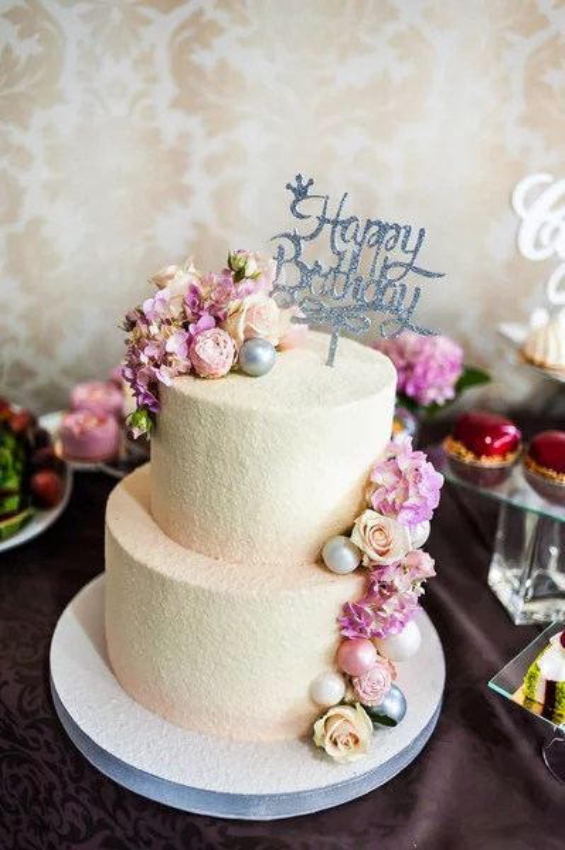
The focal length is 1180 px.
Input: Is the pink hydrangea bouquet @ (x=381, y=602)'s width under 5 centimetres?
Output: No
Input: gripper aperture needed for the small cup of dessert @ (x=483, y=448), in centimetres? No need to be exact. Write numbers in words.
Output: Seven centimetres
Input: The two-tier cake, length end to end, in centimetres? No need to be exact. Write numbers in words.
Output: Thirty-three centimetres
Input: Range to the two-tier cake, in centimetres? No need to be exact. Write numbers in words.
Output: Eighty centimetres
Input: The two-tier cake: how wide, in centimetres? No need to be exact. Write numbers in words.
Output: Twenty-two centimetres
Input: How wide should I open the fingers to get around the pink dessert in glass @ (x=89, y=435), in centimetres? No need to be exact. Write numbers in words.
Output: Six centimetres
